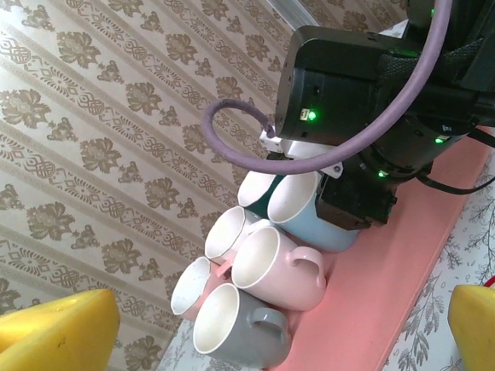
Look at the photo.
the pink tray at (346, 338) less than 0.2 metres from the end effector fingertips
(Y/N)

N

